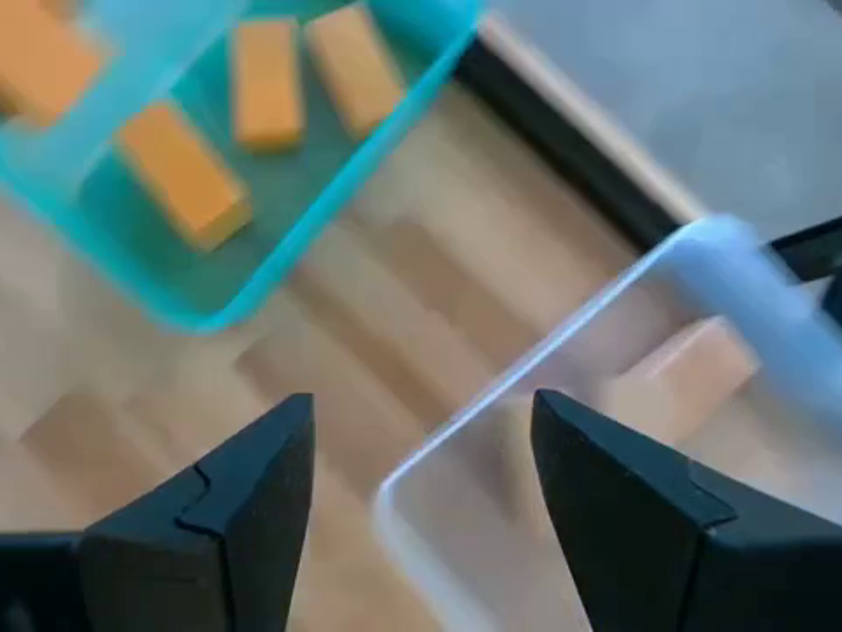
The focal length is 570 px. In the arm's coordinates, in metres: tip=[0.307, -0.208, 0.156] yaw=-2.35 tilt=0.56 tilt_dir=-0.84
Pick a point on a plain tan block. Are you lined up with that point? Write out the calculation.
Plain tan block: pixel (355, 64)
Spot straight below the gripper: (385, 424)
Offset right in the picture: about -0.017 m
Offset up in the picture: about 0.173 m
Picture right, in the arm's axes = (cos(yaw), sin(yaw)) = (cos(-2.35), sin(-2.35)) = (-0.703, -0.711)
Picture up, in the arm's axes = (-sin(yaw), cos(yaw)) = (0.711, -0.703)
Move = offset right * picture right + offset up * picture up = -0.017 * (-0.703, -0.711) + 0.173 * (0.711, -0.703) = (0.135, -0.110) m
Target = tip + move = (0.307, -0.208) + (0.135, -0.110) = (0.442, -0.318) m
Distance to move = sqrt(0.135^2 + (-0.110)^2) = 0.174 m
Lined up (within 0.02 m)? 0.174 >= 0.02, so no
